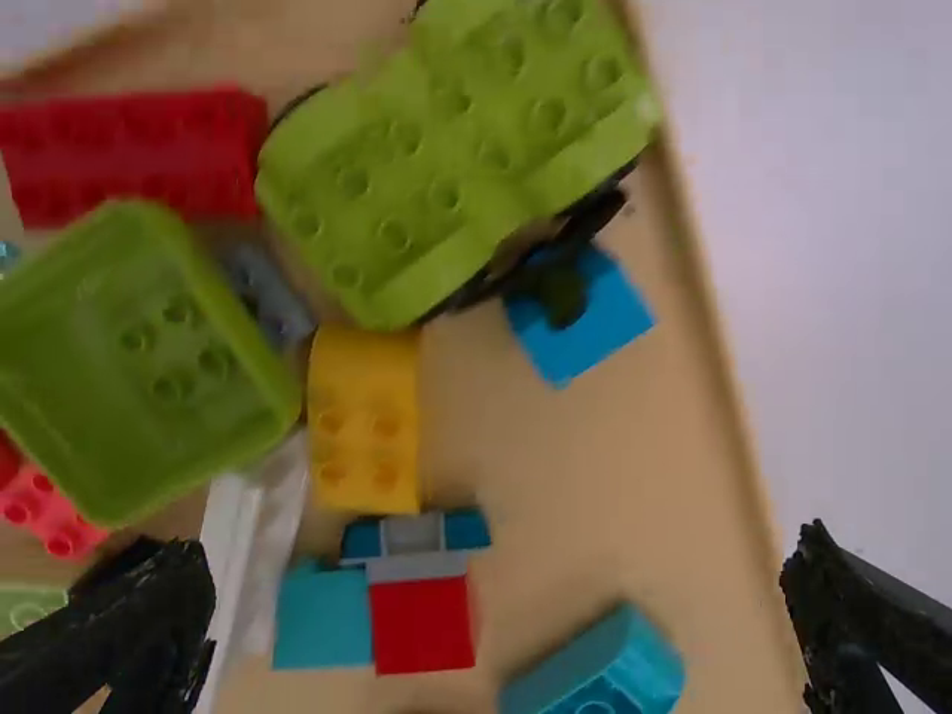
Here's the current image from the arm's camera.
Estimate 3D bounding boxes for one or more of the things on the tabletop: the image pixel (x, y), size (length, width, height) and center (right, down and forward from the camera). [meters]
1. teal toy brick: [363, 540]; [0.048, 0.011, 0.015]; [-0.020, 0.058, 0.195] m

